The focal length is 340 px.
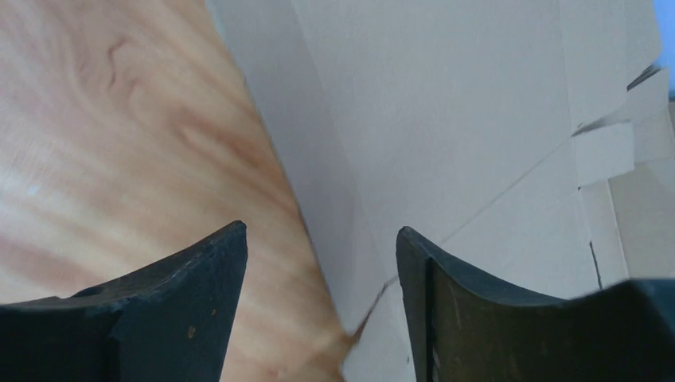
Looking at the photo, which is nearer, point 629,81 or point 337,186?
point 337,186

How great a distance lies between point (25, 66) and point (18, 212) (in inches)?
2.48

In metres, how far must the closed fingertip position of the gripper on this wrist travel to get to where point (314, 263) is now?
0.085

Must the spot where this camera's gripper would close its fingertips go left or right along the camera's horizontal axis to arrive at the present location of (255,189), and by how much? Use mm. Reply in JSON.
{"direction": "left", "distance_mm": 40}

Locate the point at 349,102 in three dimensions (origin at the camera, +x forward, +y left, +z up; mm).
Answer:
(211, -10, 54)

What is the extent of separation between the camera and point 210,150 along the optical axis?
7.25 inches

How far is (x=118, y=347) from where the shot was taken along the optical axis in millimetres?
62

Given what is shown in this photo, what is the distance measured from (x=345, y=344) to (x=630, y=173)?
39.6cm

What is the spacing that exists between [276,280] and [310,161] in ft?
0.258

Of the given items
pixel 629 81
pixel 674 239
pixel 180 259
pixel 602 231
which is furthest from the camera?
pixel 674 239

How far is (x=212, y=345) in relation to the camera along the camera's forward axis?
0.108 m

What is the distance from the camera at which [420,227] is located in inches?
9.94

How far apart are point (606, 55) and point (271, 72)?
33.0cm

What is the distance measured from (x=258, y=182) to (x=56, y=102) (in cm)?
10.0

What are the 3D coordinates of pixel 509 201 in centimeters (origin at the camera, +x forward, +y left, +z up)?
(29.6, -15.3, -1.1)

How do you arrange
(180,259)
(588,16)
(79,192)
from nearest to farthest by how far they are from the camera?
(180,259)
(79,192)
(588,16)

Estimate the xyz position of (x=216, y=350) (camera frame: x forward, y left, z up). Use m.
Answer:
(0.111, 0.038, -0.053)

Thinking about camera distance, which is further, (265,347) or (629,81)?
(629,81)

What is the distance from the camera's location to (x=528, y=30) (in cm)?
27.1

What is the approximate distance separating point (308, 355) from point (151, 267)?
0.174 metres

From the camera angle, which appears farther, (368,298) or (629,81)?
(629,81)

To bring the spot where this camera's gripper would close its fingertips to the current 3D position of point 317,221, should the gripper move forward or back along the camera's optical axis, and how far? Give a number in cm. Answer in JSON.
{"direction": "forward", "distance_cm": 7.4}

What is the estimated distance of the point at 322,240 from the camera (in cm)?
22.8

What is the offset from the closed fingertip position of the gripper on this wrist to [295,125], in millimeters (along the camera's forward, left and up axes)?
(55, 17, 56)

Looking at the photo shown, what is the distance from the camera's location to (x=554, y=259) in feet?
1.160

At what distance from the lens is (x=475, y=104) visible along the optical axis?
10.12 inches

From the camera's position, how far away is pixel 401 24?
0.215 m
